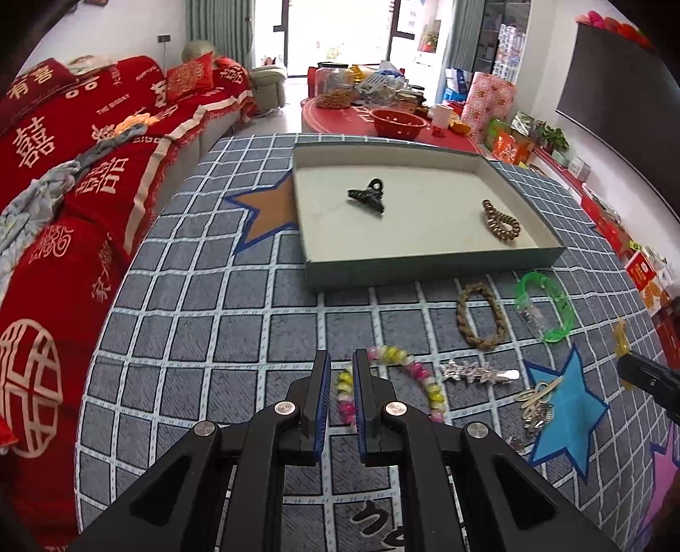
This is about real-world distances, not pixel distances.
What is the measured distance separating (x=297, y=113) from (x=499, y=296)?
2632 mm

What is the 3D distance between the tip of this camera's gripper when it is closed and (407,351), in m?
0.06

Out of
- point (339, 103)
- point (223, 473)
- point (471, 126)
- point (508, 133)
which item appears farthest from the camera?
point (471, 126)

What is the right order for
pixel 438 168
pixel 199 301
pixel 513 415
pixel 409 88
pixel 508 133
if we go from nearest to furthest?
pixel 513 415 < pixel 199 301 < pixel 438 168 < pixel 409 88 < pixel 508 133

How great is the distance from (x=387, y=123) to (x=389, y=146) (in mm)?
433

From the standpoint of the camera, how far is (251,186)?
28.6 cm

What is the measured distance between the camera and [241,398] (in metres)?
0.15

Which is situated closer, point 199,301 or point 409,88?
point 199,301

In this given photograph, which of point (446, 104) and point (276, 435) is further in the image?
point (446, 104)

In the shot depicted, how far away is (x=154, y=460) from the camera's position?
0.11 m

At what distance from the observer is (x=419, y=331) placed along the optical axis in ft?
0.60

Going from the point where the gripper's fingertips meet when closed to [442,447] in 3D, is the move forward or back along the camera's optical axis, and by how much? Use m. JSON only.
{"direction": "back", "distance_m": 0.069}

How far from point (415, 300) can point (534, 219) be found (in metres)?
0.22

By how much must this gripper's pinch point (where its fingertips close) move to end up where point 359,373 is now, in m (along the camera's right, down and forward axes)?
(0.007, -0.002, -0.032)

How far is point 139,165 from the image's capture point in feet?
2.08

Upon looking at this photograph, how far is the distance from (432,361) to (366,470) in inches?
3.37

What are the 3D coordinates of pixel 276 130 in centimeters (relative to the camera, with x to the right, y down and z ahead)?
(-52.9, -127.6, 177.1)

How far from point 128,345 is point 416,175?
378 millimetres

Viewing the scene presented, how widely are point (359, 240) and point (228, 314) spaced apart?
12.9 cm

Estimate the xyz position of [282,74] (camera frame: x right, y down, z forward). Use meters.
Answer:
(-0.531, -1.888, 1.674)

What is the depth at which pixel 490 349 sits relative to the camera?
0.18 metres

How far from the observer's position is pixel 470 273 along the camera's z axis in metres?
0.22

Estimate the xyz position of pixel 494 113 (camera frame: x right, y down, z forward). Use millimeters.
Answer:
(1450, -1701, 1771)

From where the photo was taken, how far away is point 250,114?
1.79 m

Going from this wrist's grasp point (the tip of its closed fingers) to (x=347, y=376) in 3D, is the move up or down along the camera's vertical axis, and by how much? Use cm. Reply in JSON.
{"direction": "down", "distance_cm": 1.9}

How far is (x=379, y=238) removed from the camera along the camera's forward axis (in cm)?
23.6

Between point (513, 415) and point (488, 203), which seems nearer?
point (513, 415)
